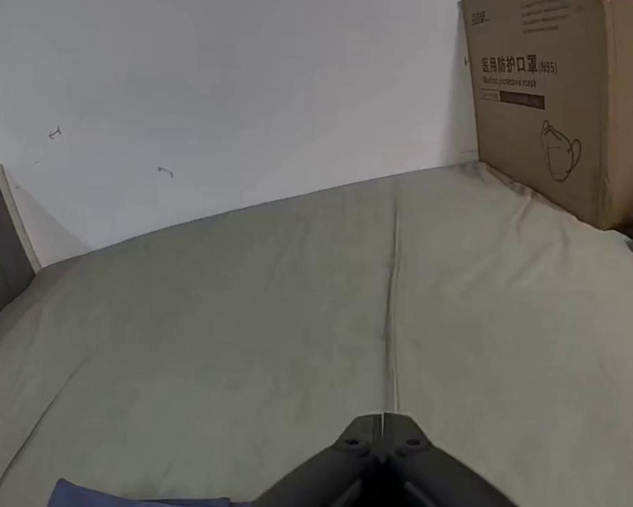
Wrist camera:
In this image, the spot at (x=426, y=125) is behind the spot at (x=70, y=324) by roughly 38.0cm.
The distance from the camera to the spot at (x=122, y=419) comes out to 42.5cm.
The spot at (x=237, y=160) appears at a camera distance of 109.9cm.
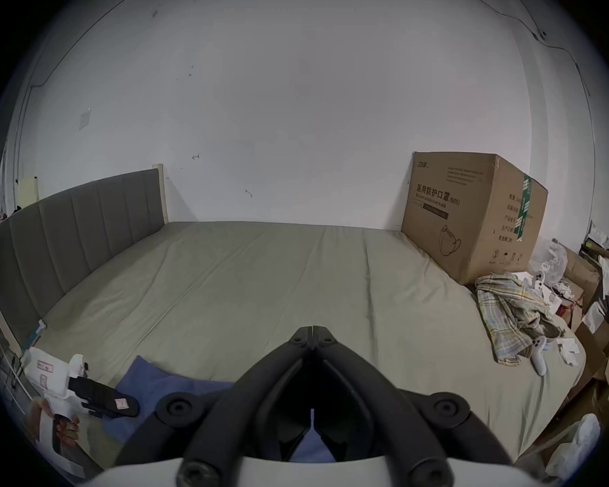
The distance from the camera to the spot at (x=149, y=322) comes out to 34.1cm.
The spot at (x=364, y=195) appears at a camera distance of 104.5cm.
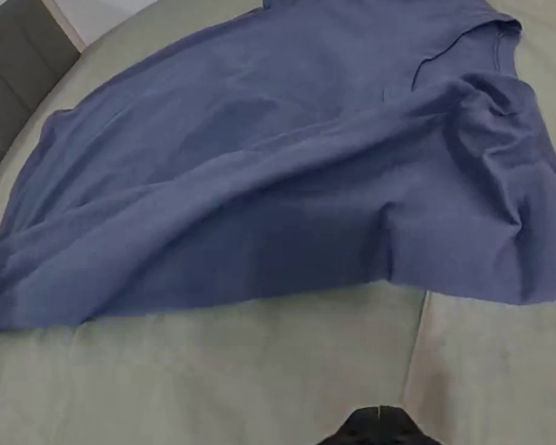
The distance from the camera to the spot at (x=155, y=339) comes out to 18.6cm.
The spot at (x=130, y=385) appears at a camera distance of 17.7cm.
